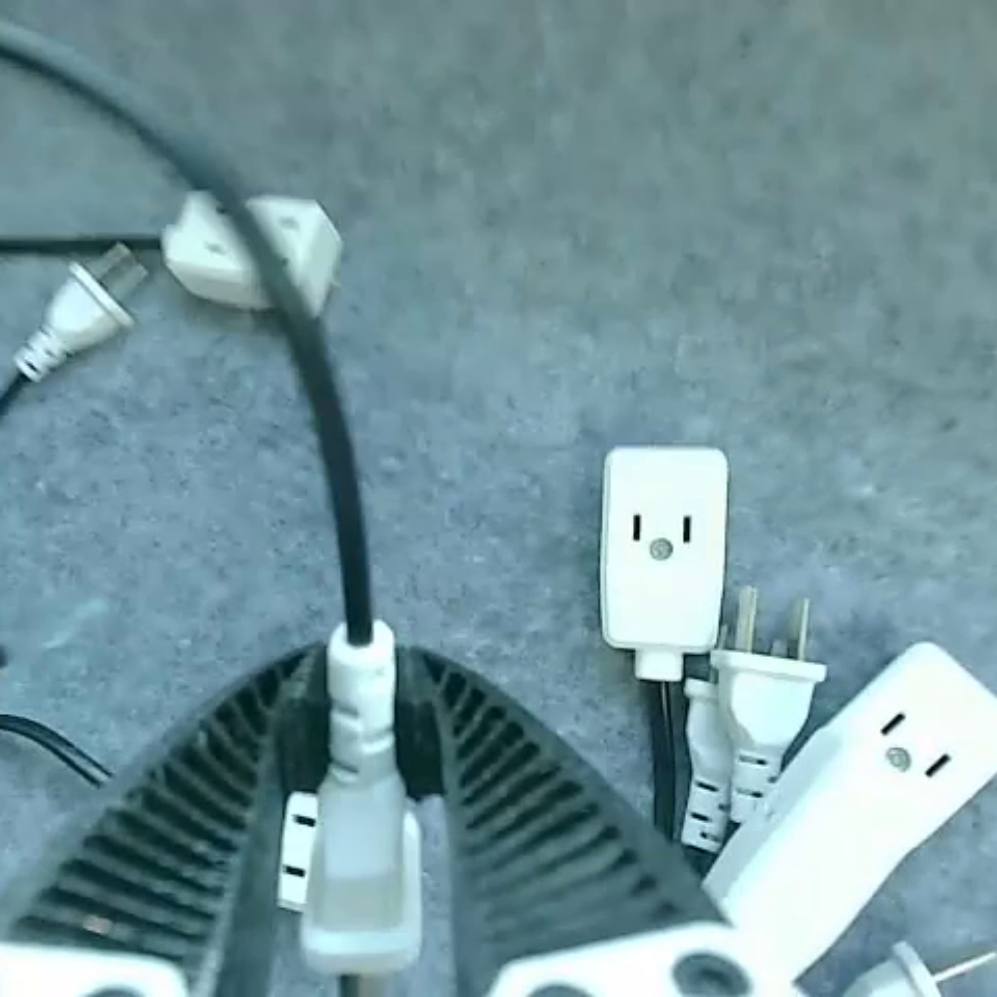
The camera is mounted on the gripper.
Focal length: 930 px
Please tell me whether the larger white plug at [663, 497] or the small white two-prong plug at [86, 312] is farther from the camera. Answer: small white two-prong plug
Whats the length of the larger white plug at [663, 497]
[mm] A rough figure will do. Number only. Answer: 56
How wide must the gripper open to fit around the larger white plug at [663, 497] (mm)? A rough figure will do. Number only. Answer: 28
